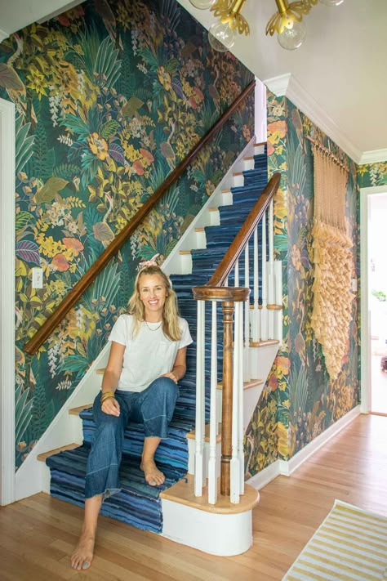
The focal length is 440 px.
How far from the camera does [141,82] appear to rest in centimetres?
312

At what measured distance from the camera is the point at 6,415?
7.08ft

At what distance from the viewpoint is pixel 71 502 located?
2.19 meters

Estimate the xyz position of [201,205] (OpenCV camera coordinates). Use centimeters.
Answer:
(7, -73, 380)

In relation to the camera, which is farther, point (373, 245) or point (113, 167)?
point (373, 245)

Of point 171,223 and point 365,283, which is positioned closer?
point 171,223

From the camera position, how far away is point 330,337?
10.5 ft

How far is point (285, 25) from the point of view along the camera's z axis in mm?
1724

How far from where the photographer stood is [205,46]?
12.9 ft

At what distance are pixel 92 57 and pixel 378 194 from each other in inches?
110

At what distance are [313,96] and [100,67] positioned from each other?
54.7 inches

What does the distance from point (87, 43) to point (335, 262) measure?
229 centimetres

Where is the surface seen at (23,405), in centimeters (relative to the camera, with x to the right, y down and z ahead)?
(-87, 59, 225)

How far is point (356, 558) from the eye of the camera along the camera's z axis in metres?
1.76

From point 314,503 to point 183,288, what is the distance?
1.64 m

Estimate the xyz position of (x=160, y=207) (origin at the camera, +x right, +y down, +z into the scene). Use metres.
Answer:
(-0.25, -0.63, 3.32)

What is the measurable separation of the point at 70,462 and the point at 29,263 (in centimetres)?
104

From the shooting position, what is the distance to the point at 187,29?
369 cm

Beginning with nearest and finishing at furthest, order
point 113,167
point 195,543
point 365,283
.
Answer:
point 195,543, point 113,167, point 365,283

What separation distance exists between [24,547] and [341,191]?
3.25 metres

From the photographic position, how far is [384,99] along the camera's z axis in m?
3.00

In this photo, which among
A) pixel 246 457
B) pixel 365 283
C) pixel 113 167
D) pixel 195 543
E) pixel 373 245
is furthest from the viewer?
pixel 373 245

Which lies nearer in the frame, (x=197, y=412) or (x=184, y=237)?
(x=197, y=412)
